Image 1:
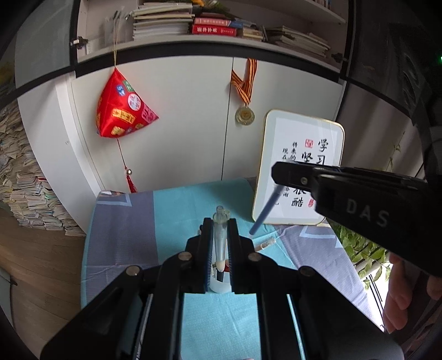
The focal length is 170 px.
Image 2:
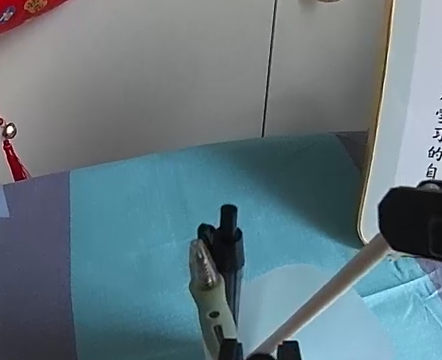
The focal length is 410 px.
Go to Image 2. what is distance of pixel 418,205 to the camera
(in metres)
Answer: 0.097m
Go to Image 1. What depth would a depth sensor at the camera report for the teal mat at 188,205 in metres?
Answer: 0.389m
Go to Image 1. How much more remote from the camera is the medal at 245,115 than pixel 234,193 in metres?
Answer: 0.115m
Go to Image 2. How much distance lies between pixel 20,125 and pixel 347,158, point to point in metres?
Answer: 0.441m
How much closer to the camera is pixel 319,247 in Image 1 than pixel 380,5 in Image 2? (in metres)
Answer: 0.191m
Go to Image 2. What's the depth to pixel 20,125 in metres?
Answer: 0.531m
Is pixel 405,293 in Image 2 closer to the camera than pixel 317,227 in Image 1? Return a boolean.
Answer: true
